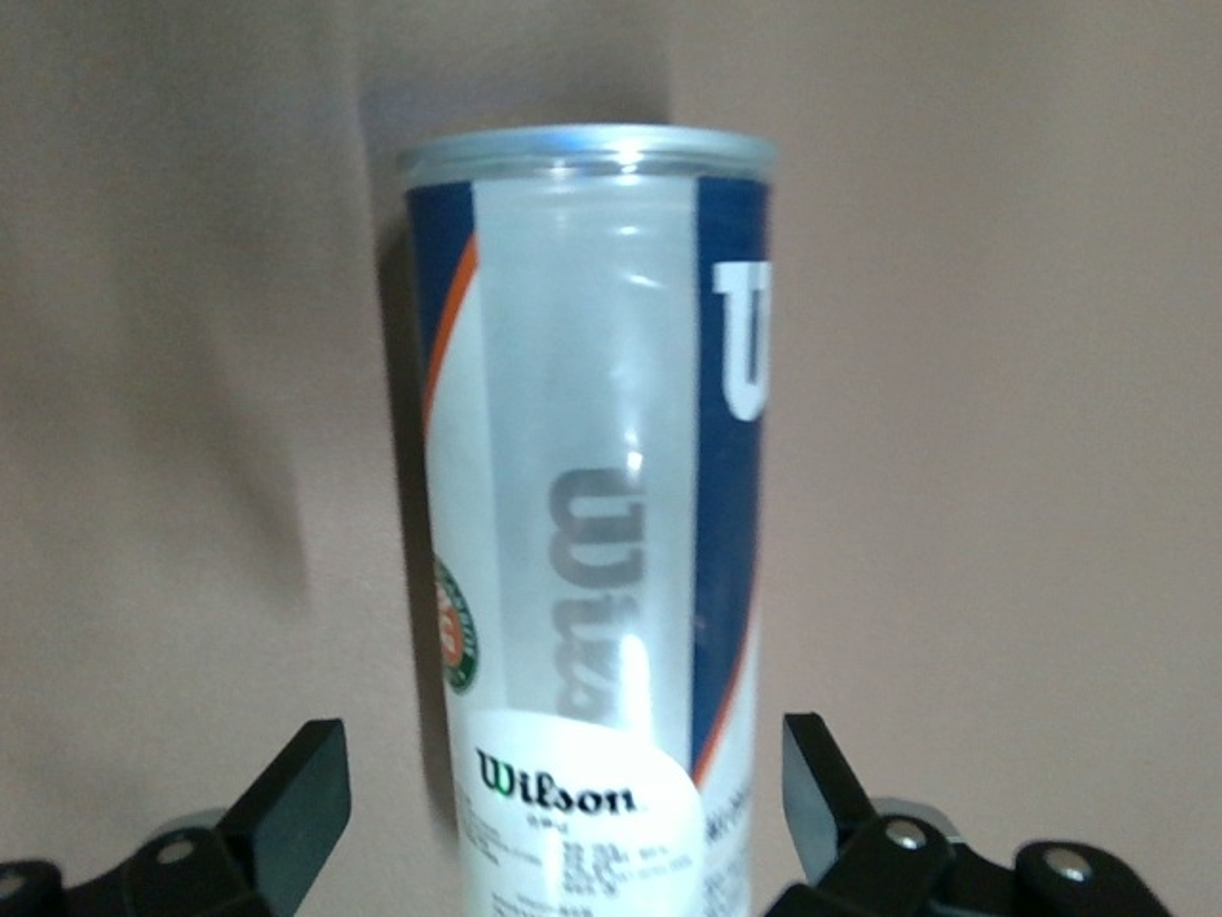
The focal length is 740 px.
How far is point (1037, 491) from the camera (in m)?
0.257
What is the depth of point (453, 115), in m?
0.177
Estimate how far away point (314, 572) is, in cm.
19.2
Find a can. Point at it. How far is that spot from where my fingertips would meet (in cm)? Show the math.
Where the fingertips would meet: at (567, 730), depth ≈ 16.4 cm
Can: at (596, 268), depth ≈ 13.0 cm
Ahead = object depth - fingertip depth = 13.0 - 16.4 = -3.4 cm
Right of the fingertips ≈ 0.7 cm
Down from the fingertips ≈ -9.4 cm
Distance = √(ahead² + right² + down²) = √((-3.4)² + 0.7² + (-9.4)²) = 10.0 cm
